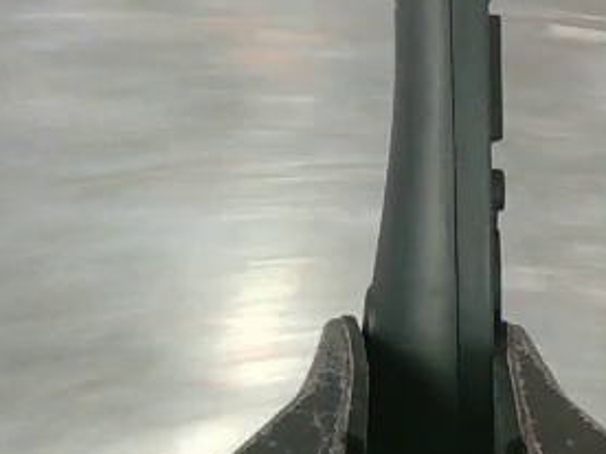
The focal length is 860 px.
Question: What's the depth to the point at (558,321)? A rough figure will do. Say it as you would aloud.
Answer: three hundred thirty-nine millimetres

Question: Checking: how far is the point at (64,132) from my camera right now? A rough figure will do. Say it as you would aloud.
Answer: four hundred two millimetres

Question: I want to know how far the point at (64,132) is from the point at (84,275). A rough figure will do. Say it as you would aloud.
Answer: sixty-five millimetres

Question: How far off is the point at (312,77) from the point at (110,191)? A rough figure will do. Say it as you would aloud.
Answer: one hundred one millimetres

